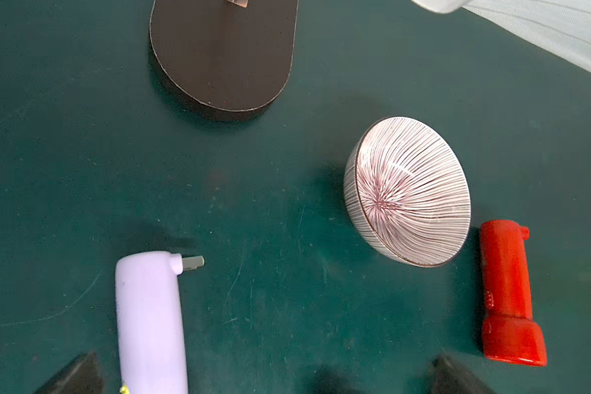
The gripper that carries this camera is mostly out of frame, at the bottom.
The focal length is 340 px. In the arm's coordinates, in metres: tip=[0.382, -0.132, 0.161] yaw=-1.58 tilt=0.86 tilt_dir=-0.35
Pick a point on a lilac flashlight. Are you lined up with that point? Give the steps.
Lilac flashlight: pixel (150, 339)
Where the gripper would land if lowered straight down: (187, 337)
Offset right in the picture ≈ -0.025 m
Offset up in the picture ≈ 0.002 m
Picture right, in the arm's axes = (cos(yaw), sin(yaw)) = (cos(-1.58), sin(-1.58)) = (-0.009, -1.000)
Picture up, in the arm's axes = (-sin(yaw), cos(yaw)) = (1.000, -0.009)
Move = offset right * picture right + offset up * picture up = -0.025 * (-0.009, -1.000) + 0.002 * (1.000, -0.009) = (0.002, 0.025) m
New position = tip + move = (0.382, -0.132) + (0.002, 0.025) = (0.384, -0.107) m
Length of the move = sqrt(0.002^2 + 0.025^2) = 0.025 m
Lined up (within 0.02 m)? 0.025 >= 0.02, so no
